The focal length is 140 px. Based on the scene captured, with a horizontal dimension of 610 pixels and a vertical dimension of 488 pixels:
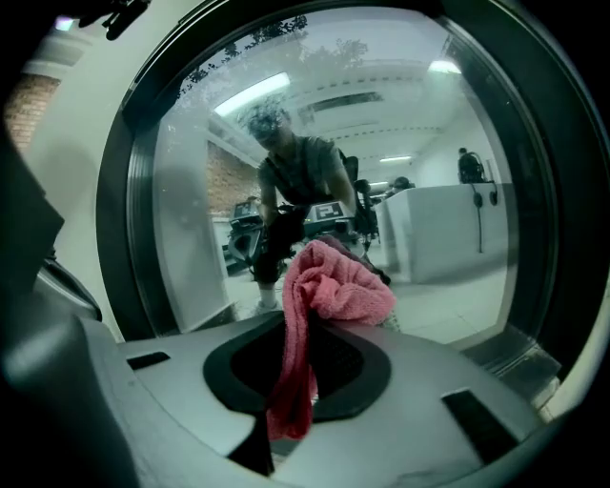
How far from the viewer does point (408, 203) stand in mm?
674

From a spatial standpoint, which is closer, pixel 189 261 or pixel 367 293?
pixel 367 293

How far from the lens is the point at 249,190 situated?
10.792 ft

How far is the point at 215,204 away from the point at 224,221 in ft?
2.45

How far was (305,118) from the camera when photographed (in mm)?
2336

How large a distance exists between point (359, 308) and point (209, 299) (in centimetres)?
66.5

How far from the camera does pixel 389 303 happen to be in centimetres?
9.4

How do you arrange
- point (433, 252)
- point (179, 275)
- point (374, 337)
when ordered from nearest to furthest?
point (374, 337)
point (179, 275)
point (433, 252)

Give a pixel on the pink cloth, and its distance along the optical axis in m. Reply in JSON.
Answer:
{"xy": [334, 281], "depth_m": 0.096}

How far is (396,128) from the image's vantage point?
2.66m

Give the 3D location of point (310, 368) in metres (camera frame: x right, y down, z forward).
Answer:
(0.006, 0.096, 0.091)

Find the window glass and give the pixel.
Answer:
(430, 181)

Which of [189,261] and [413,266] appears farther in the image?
[413,266]

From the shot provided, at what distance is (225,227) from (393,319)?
2.06 m

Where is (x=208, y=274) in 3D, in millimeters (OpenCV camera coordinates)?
(-417, 136, 563)

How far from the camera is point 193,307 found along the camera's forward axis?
0.46m

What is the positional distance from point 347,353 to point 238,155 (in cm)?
384.5

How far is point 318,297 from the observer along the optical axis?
0.09 metres

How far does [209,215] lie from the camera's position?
0.61 meters
